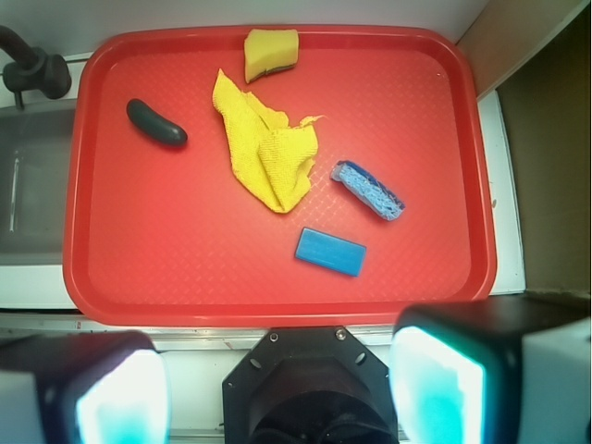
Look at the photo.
the pickle located at [155, 123] camera range: 28.0 centimetres
the spot at pixel [171, 311] z distance from camera: 26.8 centimetres
range to the spot at pixel [451, 117]: 29.9 centimetres
the spot at pixel [228, 393] depth value: 25.6 centimetres
range the spot at pixel [390, 229] to the pickle located at [155, 123]: 24.1 centimetres
the spot at pixel [536, 182] range from camera: 27.3 centimetres
